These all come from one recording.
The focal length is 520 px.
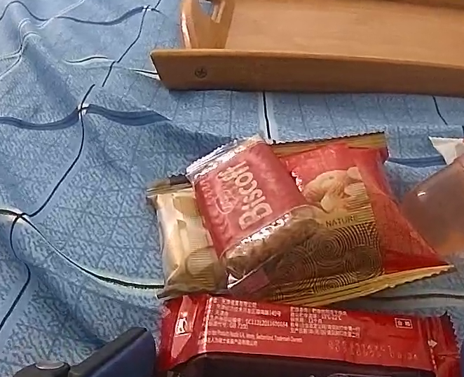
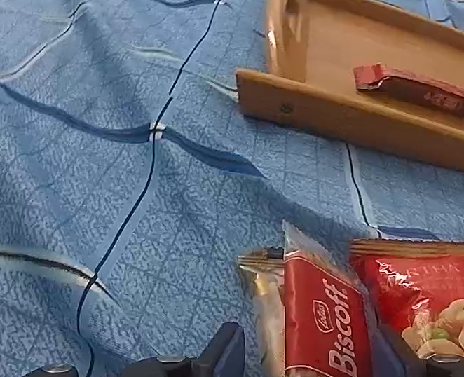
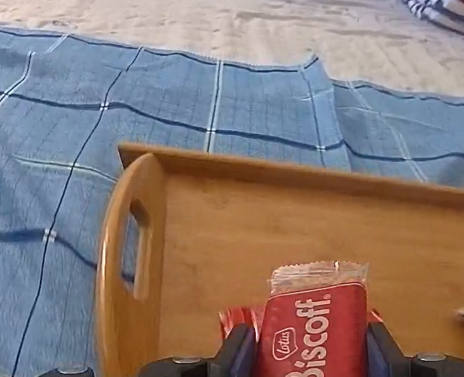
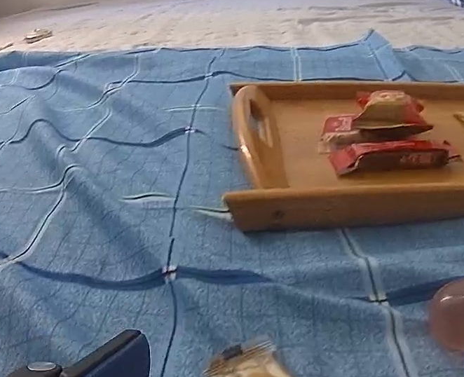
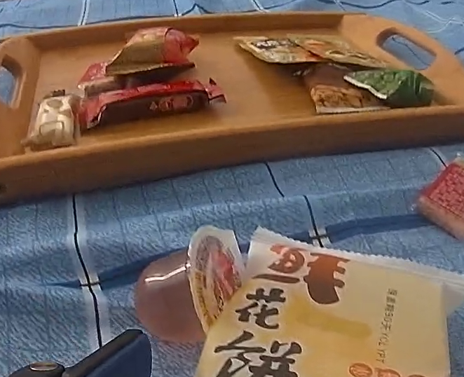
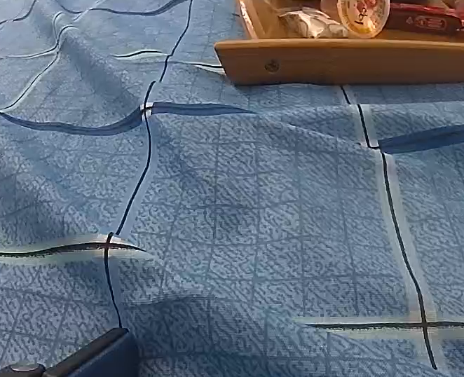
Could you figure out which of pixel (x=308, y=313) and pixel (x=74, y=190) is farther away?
Pixel (x=74, y=190).
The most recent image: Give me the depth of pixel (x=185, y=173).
Roughly 21.7 centimetres.
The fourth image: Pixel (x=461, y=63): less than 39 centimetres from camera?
Nope.
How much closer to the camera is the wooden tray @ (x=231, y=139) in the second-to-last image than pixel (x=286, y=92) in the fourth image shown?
23.5 centimetres.
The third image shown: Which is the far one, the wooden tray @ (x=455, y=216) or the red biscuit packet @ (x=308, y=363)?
The wooden tray.
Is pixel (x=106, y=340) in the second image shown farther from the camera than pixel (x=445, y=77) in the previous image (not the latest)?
Nope.
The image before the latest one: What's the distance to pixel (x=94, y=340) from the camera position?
Roughly 19.1 centimetres.
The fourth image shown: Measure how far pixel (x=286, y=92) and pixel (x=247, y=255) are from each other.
Roughly 26.9 centimetres.
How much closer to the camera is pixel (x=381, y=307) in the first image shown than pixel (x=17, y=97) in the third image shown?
31.5 centimetres.
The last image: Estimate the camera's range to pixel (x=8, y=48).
Roughly 38.6 centimetres.
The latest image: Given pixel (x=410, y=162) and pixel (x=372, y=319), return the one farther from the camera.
Pixel (x=410, y=162).
